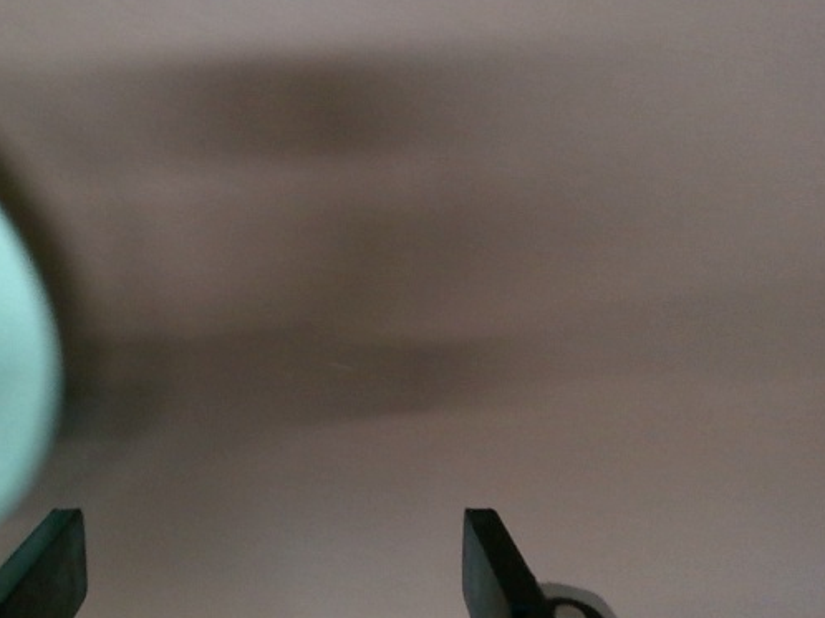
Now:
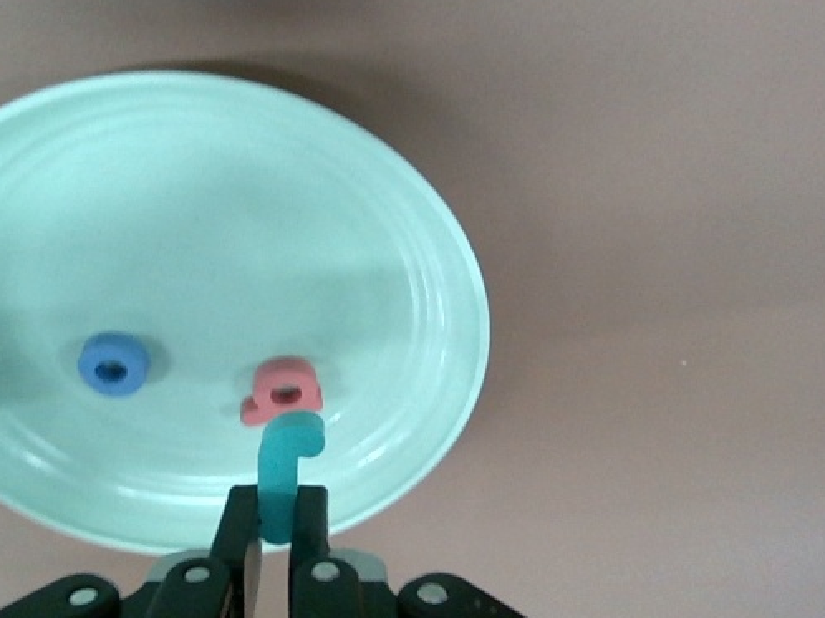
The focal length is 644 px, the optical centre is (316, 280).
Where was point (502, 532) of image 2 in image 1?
[203, 579]
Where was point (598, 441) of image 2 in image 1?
[279, 466]
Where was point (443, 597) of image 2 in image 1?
on the gripper
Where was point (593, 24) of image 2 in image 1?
out of view
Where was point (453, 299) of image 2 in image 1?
[17, 275]
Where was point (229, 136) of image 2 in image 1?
out of view
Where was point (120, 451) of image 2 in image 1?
out of view
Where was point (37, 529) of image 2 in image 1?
out of view
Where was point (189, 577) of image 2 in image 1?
on the gripper
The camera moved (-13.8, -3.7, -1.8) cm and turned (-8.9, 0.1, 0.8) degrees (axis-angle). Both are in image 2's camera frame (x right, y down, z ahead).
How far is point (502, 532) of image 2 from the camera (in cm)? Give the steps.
In image 1: (203, 579)
Lens distortion: small
Without the rotation = (203, 579) rotated by (8.9, -0.1, -0.8) degrees = (212, 466)
Disparity in x = 212 - 502 = -290 px
Pixels from centre = 212 - 316 = -104 px
Depth = (focal length * move right - pixels from centre * move ahead) / disparity = (644 * (-13.8) - (-104) * (-1.8)) / (-290) = (-8887.2 - 187.2) / (-290) = -9074.4 / (-290) = 31.3 cm
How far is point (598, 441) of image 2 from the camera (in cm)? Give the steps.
In image 1: (279, 466)
Lens distortion: small
Without the rotation = (279, 466) rotated by (8.9, -0.1, -0.8) degrees = (281, 362)
Disparity in x = 281 - 598 = -317 px
Pixels from centre = 281 - 316 = -35 px
Depth = (focal length * move right - pixels from centre * move ahead) / disparity = (644 * (-13.8) - (-35) * (-1.8)) / (-317) = (-8887.2 - 63) / (-317) = -8950.2 / (-317) = 28.2 cm
